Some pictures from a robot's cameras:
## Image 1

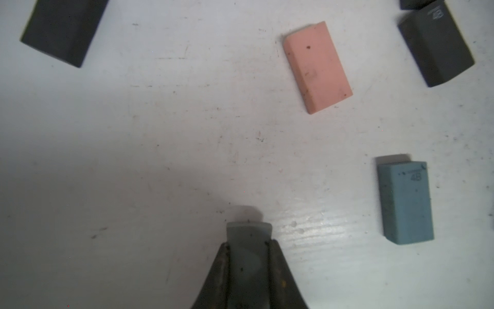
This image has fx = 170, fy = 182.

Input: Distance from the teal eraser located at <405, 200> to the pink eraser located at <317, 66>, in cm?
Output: Straight line: 8.9 centimeters.
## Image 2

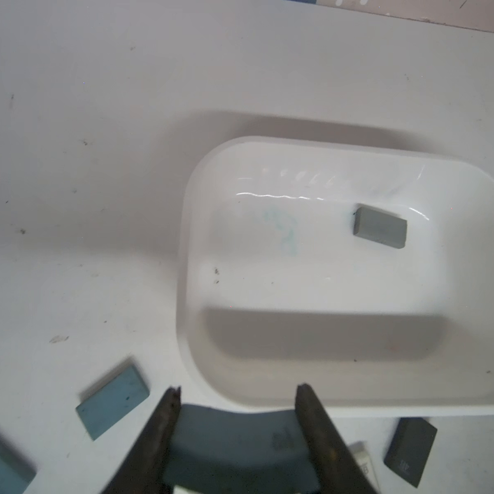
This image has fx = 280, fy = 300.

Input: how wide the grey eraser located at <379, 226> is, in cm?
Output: My estimate is 2.9 centimeters.
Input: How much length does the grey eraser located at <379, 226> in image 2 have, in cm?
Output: 5.0 centimeters end to end.
